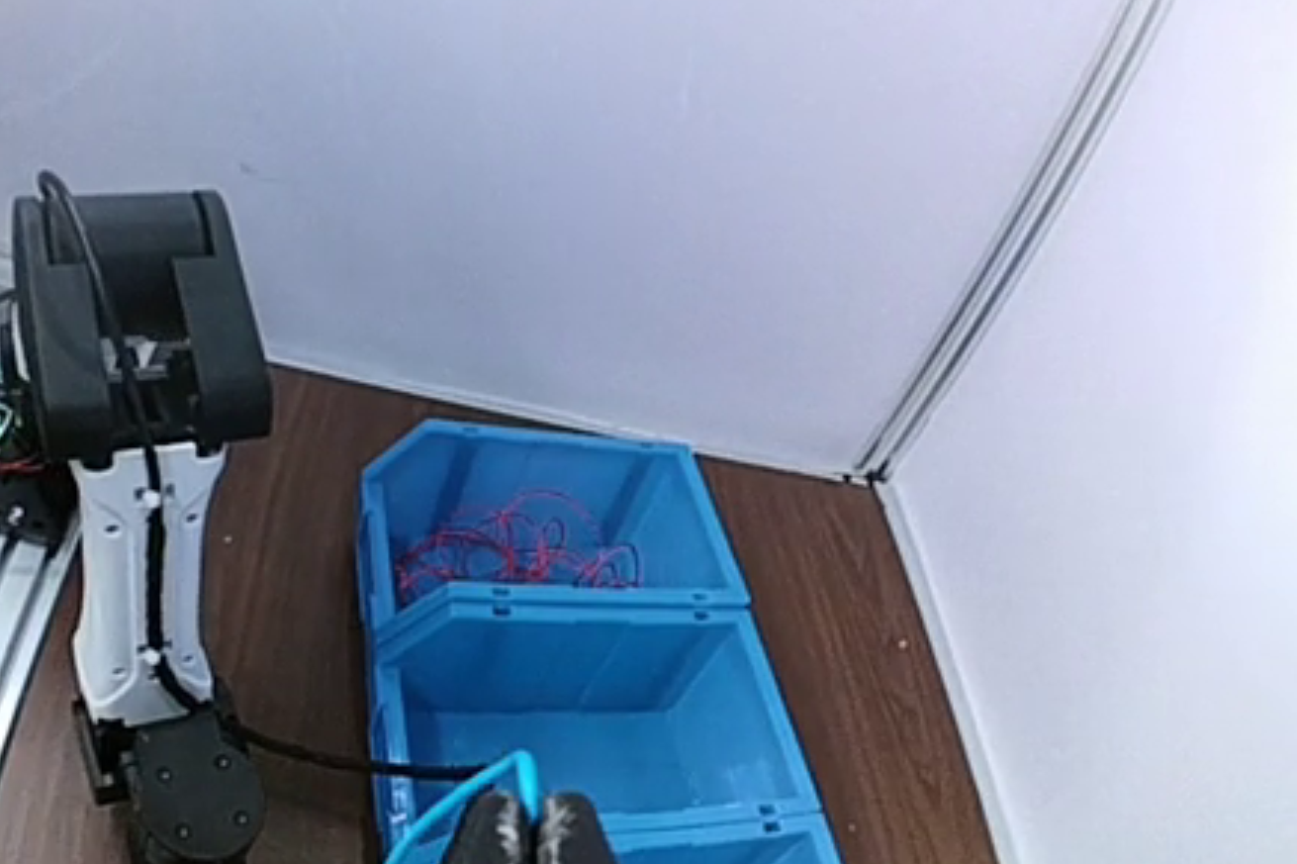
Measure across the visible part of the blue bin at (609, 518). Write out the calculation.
Real size ~ 24.6 cm
Edge pixels: (360, 533), (711, 502)
Size in the image = sqrt((711 - 360)**2 + (533 - 502)**2) = 352 px
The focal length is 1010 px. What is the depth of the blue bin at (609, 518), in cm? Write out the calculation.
Distance from the camera = focal length * real size / size in the image = 1010 * 24.6 / 352 = 70.6 cm
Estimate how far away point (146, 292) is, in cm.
38.1
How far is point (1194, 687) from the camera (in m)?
0.546
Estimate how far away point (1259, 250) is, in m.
0.583
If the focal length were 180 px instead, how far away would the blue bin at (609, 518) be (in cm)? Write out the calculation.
Distance from the camera = focal length * real size / size in the image = 180 * 24.6 / 352 = 12.6 cm
